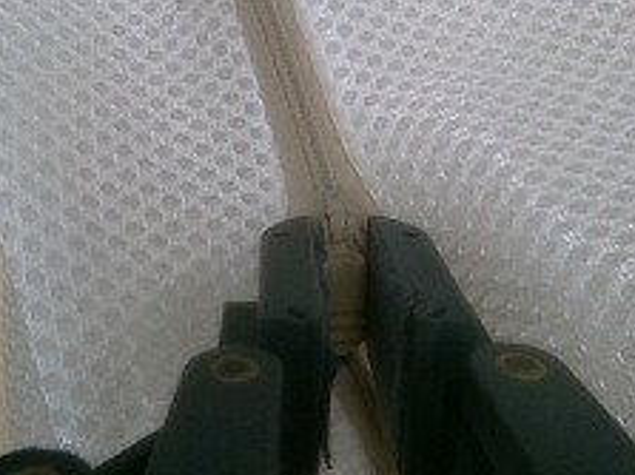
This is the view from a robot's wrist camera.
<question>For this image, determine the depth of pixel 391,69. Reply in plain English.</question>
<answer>The picture puts pixel 391,69 at a depth of 10.3 cm.</answer>
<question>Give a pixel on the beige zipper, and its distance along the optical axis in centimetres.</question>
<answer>277,66, 10.0 cm</answer>
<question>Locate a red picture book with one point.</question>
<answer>I don't see any red picture book in this image.</answer>
